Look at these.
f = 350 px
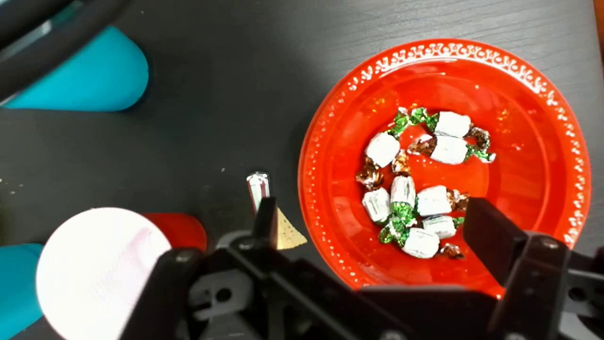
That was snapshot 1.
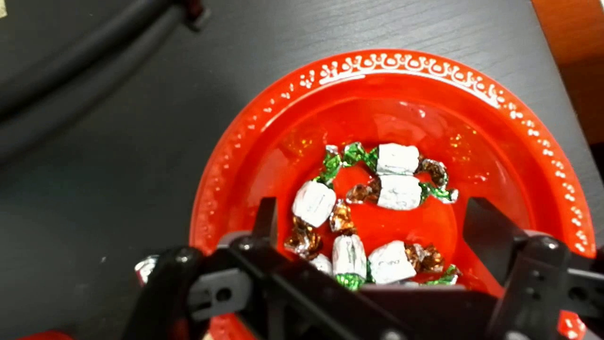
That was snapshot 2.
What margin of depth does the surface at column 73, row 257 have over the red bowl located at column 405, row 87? 3.4 cm.
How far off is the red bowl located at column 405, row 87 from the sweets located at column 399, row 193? 5.7 cm.
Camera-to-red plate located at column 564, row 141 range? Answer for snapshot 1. 20.7 cm.
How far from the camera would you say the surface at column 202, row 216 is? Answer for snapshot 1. 28.4 cm.
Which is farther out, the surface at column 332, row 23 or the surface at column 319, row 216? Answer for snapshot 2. The surface at column 332, row 23.
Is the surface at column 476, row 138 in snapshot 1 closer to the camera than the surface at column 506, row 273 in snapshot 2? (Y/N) N.
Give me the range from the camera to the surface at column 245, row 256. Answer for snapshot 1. 10.9 cm.
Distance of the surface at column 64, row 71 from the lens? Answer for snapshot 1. 18.7 cm.
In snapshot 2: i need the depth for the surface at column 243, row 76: 21.3 cm.
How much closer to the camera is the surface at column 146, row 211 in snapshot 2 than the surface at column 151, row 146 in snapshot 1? 8.4 cm.
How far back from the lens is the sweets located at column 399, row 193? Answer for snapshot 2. 18.9 cm.
